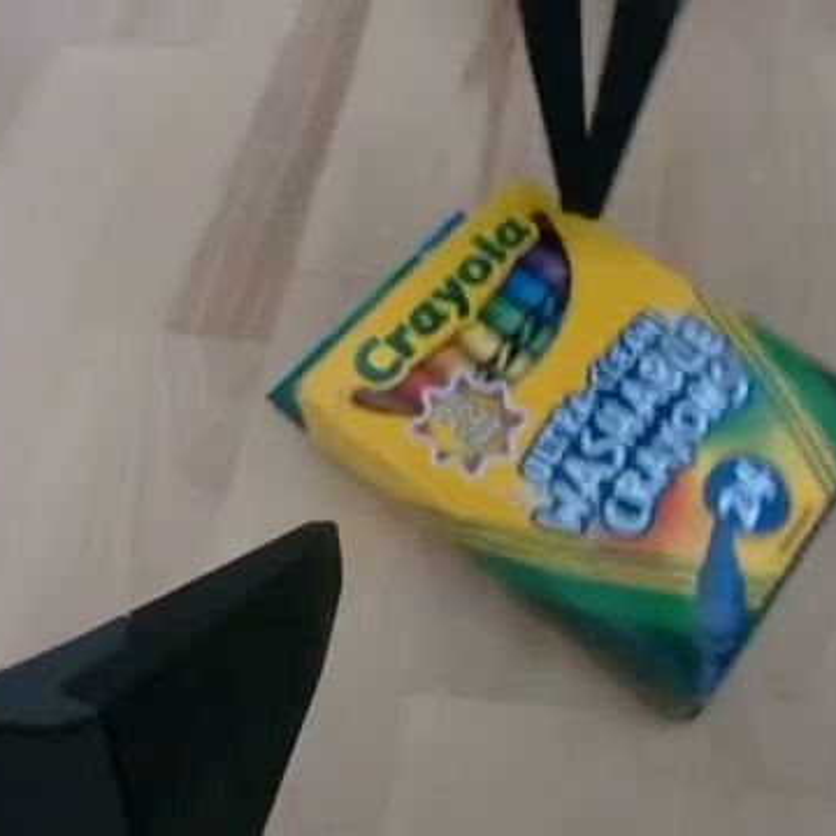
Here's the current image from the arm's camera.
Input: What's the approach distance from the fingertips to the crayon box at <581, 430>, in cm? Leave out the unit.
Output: 4.1
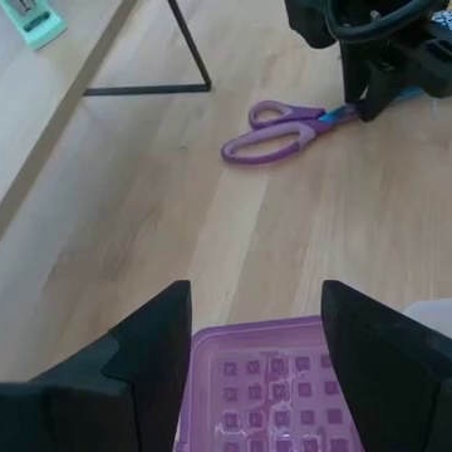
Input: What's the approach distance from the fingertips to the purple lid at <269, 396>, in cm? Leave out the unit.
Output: 11.7
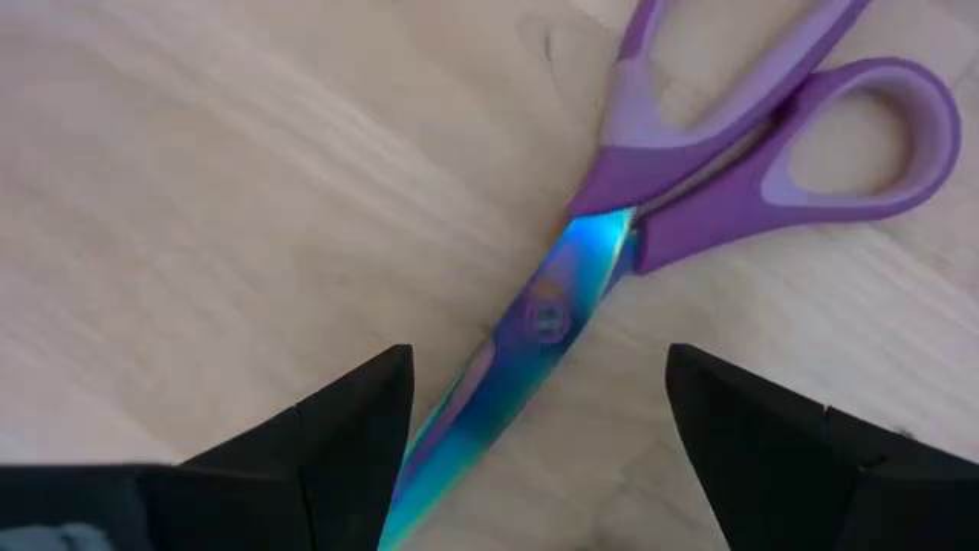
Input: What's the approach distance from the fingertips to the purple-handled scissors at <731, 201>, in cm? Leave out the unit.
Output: 1.0
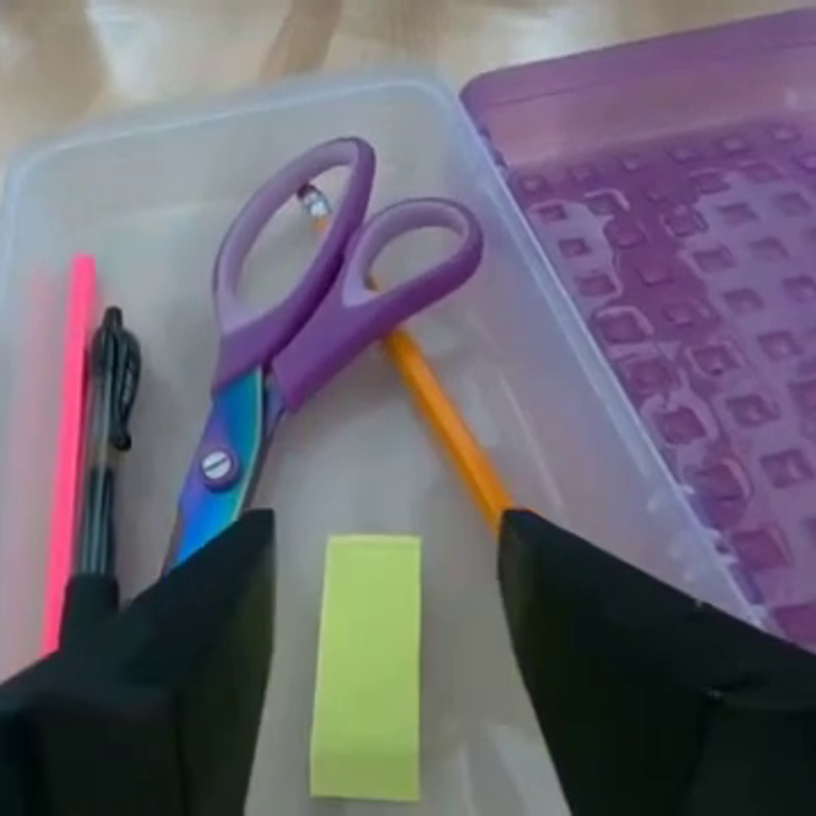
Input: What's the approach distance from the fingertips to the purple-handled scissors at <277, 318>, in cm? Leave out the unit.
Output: 8.5
